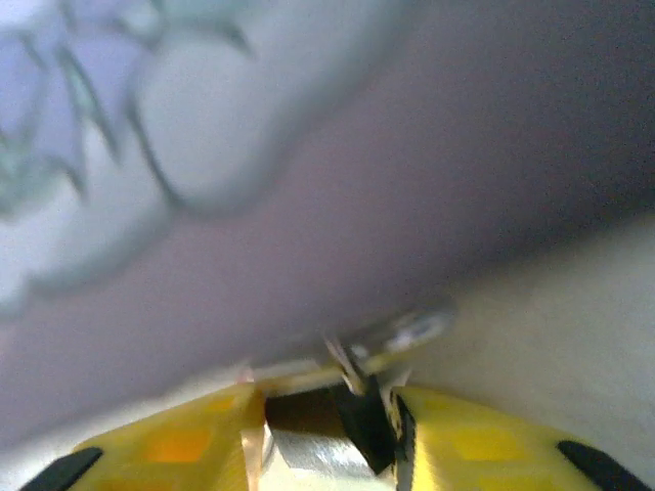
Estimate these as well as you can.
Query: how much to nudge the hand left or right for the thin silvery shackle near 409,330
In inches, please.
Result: 0.7 inches right
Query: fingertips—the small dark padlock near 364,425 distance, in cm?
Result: 1.3 centimeters
